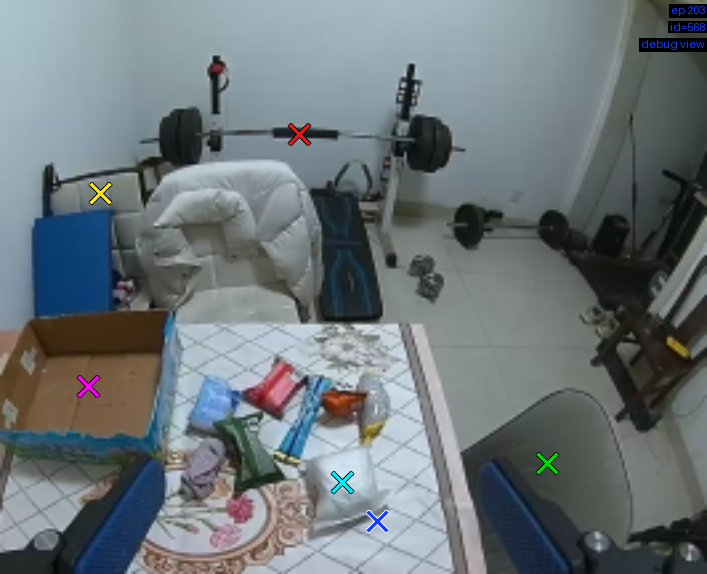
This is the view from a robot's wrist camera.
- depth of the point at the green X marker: 60.9 cm
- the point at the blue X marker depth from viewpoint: 49.3 cm
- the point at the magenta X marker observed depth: 57.7 cm
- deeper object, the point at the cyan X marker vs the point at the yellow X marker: the point at the yellow X marker
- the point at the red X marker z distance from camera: 184.4 cm
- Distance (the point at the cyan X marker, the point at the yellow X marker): 119.5 cm
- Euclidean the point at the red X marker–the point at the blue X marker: 179.4 cm
